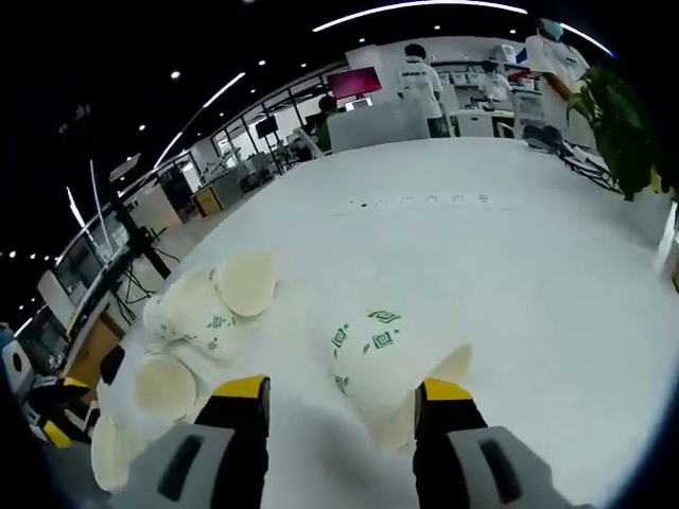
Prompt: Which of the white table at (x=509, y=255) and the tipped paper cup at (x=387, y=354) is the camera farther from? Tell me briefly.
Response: The white table is the more distant one.

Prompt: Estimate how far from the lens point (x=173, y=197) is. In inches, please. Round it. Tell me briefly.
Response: About 171 inches from the camera.

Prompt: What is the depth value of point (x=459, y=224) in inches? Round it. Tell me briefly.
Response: 10 inches, roughly.

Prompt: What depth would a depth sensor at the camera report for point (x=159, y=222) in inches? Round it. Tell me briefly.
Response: Somewhere near 168 inches.

